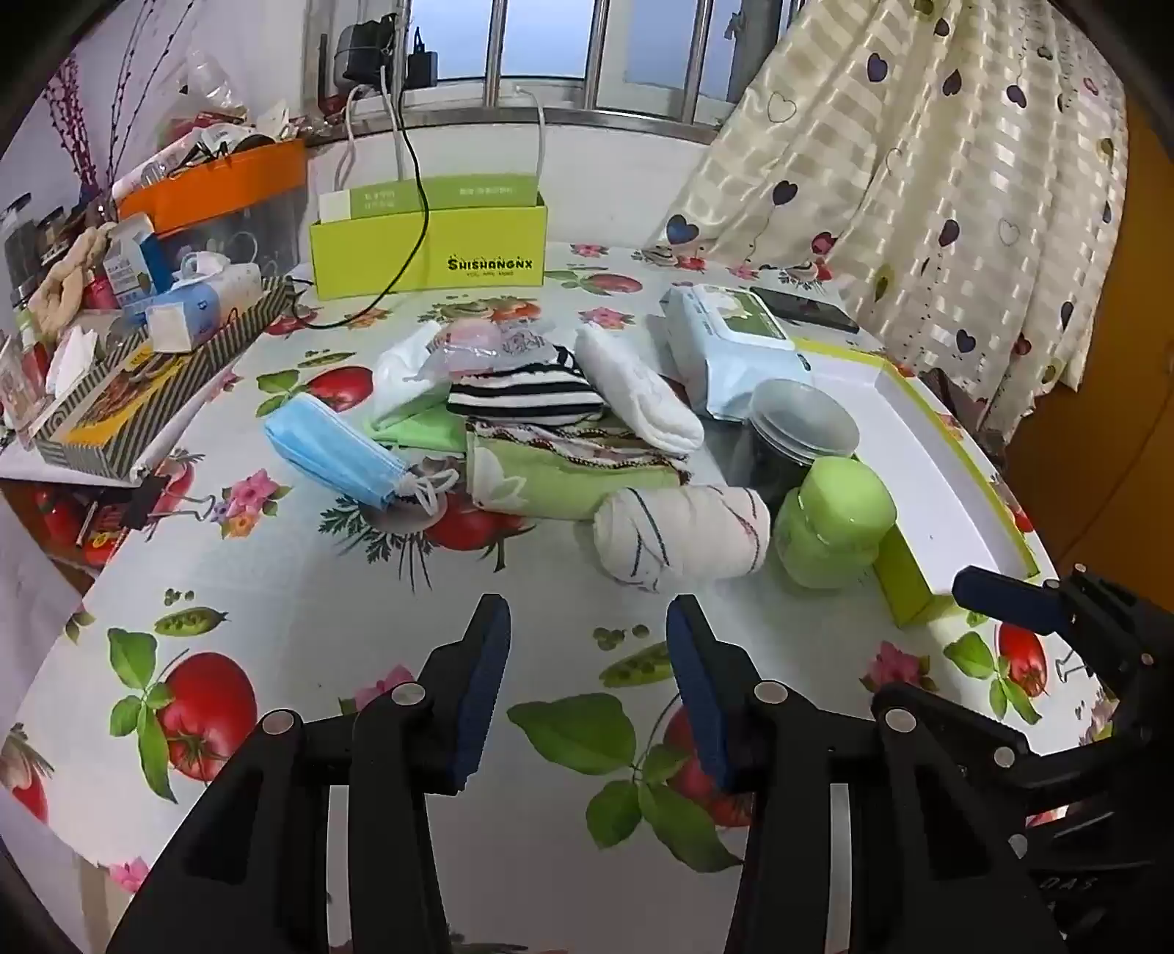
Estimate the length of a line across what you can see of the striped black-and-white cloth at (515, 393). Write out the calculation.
True span: about 6.9 cm
Edges: (447, 407), (587, 379)
Span in the image = sqrt((587 - 447)^2 + (407 - 379)^2) = 143 px
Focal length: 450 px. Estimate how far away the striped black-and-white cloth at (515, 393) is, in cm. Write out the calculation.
Depth = focal length * true span / span in the image = 450 * 6.9 / 143 = 21.7 cm
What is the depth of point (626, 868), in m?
0.12
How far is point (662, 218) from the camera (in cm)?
58.1
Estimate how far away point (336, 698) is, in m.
0.16
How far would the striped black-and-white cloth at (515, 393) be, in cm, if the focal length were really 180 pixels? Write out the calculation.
Depth = focal length * true span / span in the image = 180 * 6.9 / 143 = 8.7 cm
